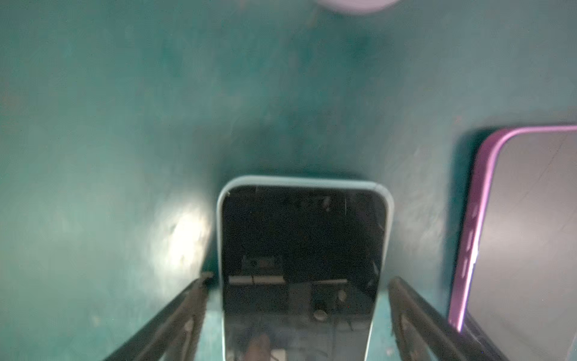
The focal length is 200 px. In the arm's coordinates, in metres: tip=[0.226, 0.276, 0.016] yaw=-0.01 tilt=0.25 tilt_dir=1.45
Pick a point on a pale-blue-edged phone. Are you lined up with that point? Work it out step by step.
Pale-blue-edged phone: pixel (303, 238)
Where the gripper would land: (296, 290)
Error right in the picture ≈ 0.003 m
Error up in the picture ≈ 0.026 m
Picture right, in the arm's axes = (cos(yaw), sin(yaw)) = (cos(-0.01), sin(-0.01)) = (1.000, -0.010)
Picture up, in the arm's axes = (-sin(yaw), cos(yaw)) = (0.010, 1.000)
Move = error right · picture right + error up · picture up = 0.003 · (1.000, -0.010) + 0.026 · (0.010, 1.000) = (0.003, 0.026) m
New position = tip + move = (0.226, 0.276) + (0.003, 0.026) = (0.229, 0.302) m
Length of the move = √(0.003² + 0.026²) = 0.026 m
Lined up (within 0.02 m)? 0.026 ≥ 0.02, so no
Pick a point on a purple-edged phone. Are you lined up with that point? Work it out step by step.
Purple-edged phone: pixel (530, 234)
Where the gripper would land: (296, 290)
Error right in the picture ≈ 0.114 m
Error up in the picture ≈ 0.021 m
Picture right, in the arm's axes = (cos(yaw), sin(yaw)) = (cos(-0.01), sin(-0.01)) = (1.000, -0.010)
Picture up, in the arm's axes = (-sin(yaw), cos(yaw)) = (0.010, 1.000)
Move = error right · picture right + error up · picture up = 0.114 · (1.000, -0.010) + 0.021 · (0.010, 1.000) = (0.114, 0.020) m
New position = tip + move = (0.226, 0.276) + (0.114, 0.020) = (0.340, 0.296) m
Length of the move = √(0.114² + 0.020²) = 0.116 m
Lined up (within 0.02 m)? 0.116 ≥ 0.02, so no
